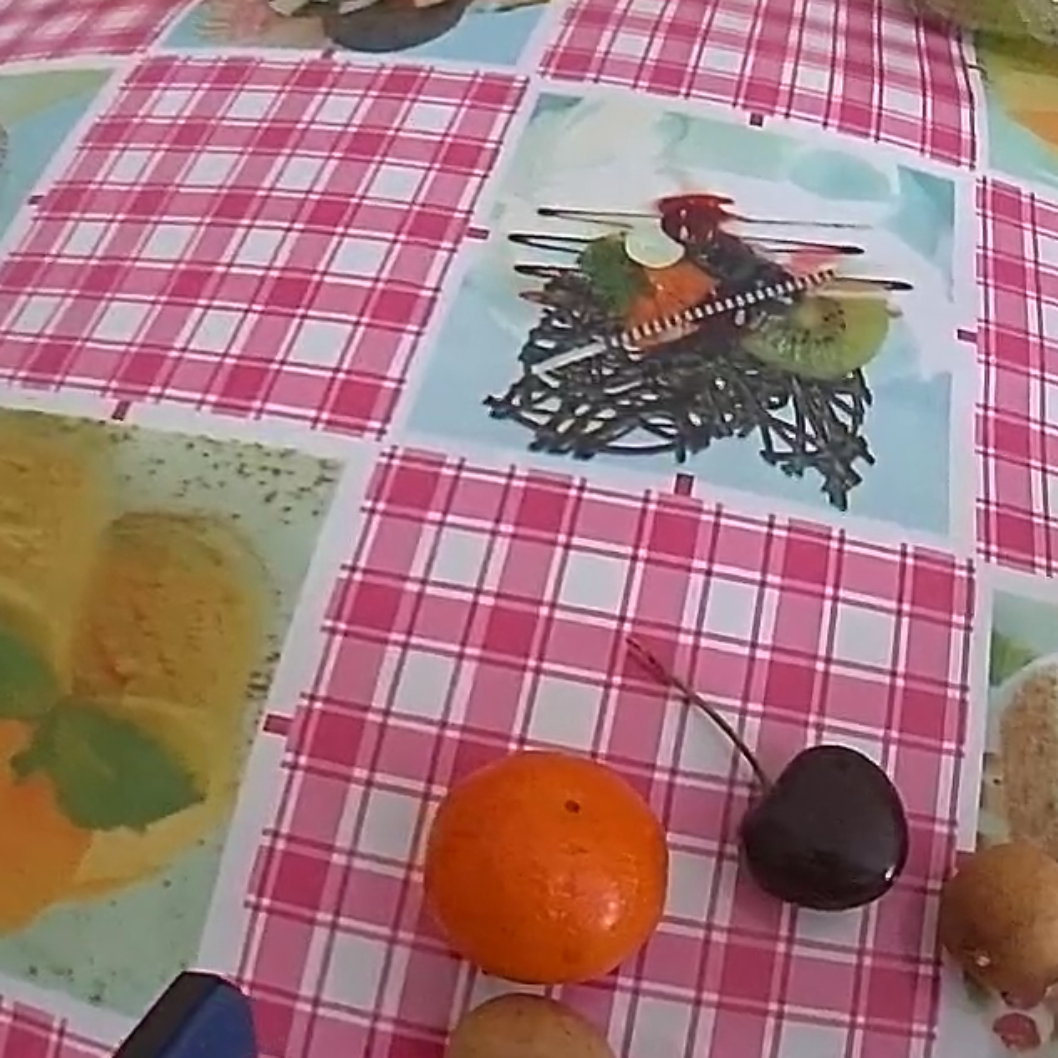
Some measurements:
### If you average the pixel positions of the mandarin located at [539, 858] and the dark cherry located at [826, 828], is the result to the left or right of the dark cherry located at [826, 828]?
left

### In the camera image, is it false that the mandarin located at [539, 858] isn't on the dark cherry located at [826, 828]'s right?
no

